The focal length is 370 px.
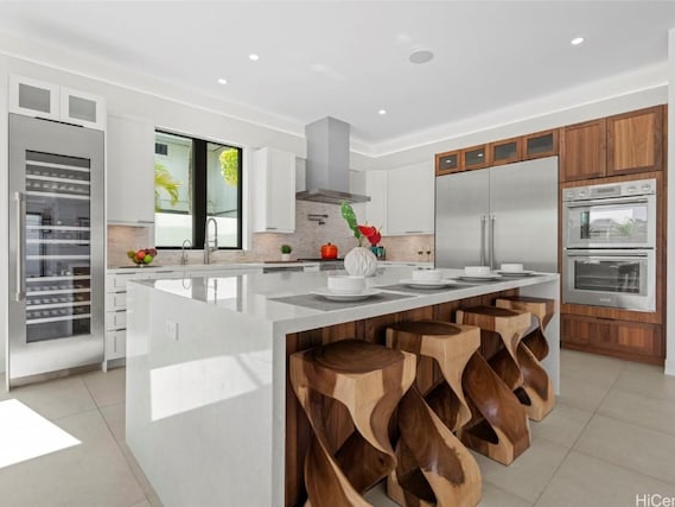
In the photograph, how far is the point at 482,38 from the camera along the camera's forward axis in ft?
10.4

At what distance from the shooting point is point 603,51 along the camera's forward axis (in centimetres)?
333

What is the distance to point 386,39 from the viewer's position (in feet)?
10.6

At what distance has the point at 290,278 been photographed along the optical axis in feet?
7.27

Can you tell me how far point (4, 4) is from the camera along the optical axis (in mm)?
2908

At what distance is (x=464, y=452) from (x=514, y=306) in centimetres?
115

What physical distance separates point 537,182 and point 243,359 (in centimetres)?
405

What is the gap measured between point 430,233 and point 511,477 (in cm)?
417

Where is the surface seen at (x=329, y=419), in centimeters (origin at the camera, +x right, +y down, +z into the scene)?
(-3, 63, 140)

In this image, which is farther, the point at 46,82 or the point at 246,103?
the point at 246,103

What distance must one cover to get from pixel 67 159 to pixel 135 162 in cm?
60

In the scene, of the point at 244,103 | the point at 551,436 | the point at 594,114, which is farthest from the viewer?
the point at 244,103

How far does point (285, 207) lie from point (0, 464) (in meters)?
3.65

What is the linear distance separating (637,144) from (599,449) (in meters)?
2.93

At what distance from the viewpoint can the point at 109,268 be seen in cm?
347

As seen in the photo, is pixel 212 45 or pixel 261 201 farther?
pixel 261 201

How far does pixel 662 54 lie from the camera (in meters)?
3.35

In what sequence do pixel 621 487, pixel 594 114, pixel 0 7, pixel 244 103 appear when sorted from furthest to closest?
pixel 244 103
pixel 594 114
pixel 0 7
pixel 621 487

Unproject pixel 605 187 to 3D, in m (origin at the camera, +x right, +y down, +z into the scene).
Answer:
(2.64, -0.65, 3.53)

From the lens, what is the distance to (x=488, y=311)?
204 cm

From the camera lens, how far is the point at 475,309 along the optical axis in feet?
6.89

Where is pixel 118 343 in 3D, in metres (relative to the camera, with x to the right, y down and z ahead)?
(-1.97, 0.81, 3.43)

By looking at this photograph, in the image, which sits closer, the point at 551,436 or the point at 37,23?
the point at 551,436
